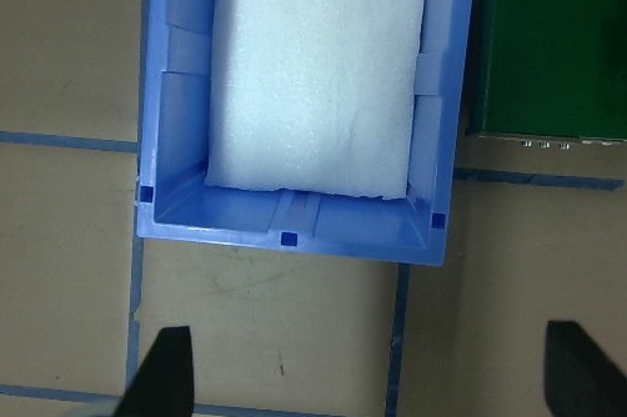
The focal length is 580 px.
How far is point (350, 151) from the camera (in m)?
0.48
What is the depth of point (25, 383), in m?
0.54
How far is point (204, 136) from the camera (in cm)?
48.2
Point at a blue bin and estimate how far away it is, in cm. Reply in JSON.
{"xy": [179, 207], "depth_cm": 41.5}
